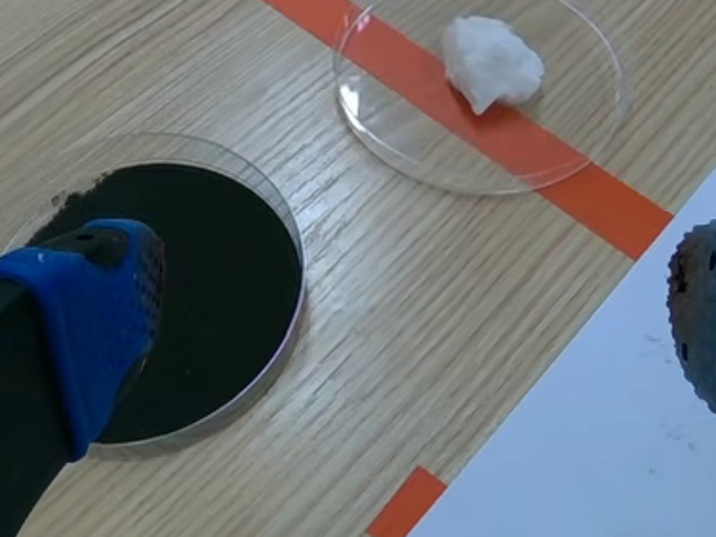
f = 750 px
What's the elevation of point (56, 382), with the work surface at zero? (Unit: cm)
8.5
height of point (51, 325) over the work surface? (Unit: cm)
9.2
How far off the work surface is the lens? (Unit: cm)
17.7
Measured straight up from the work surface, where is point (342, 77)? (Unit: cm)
0.0
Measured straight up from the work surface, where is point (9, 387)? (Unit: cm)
9.5
